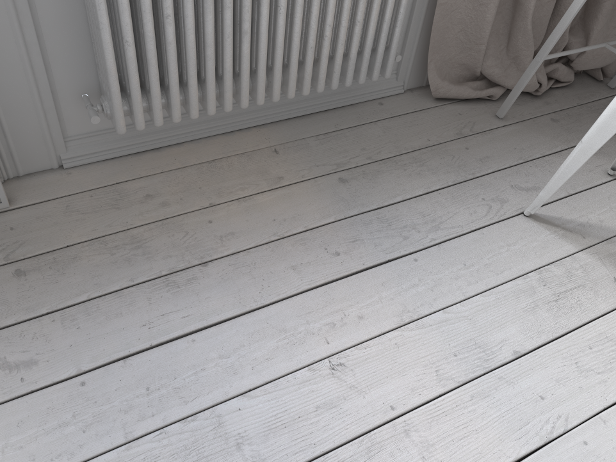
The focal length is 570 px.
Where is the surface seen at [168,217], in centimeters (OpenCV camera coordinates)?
(-35, -3, 143)

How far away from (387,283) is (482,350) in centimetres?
26

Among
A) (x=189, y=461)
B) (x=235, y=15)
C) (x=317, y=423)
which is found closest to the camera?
(x=189, y=461)

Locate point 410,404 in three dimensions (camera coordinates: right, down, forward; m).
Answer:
(0.21, 0.35, 1.14)

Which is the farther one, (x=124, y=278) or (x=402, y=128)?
(x=402, y=128)

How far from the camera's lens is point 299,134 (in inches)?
68.1

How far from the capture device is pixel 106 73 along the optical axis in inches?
50.8

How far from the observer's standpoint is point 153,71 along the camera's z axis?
4.39ft

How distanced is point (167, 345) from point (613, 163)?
1.39 metres

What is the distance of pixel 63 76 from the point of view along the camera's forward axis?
138 cm

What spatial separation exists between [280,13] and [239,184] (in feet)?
1.48

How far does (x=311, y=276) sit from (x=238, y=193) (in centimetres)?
33

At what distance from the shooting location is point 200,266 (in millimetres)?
1332

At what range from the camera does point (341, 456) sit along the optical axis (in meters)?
1.06

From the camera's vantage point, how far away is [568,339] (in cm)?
129

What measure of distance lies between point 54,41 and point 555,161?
1.45 meters

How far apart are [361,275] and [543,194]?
1.82 ft

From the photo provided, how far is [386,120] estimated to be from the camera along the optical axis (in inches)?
71.8

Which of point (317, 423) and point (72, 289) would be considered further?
point (72, 289)

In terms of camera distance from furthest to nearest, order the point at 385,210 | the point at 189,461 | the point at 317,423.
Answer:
the point at 385,210 → the point at 317,423 → the point at 189,461

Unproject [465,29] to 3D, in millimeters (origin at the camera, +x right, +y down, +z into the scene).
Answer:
(500, -642, 1795)

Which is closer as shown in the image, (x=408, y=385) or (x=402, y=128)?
(x=408, y=385)

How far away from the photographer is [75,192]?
4.80 feet
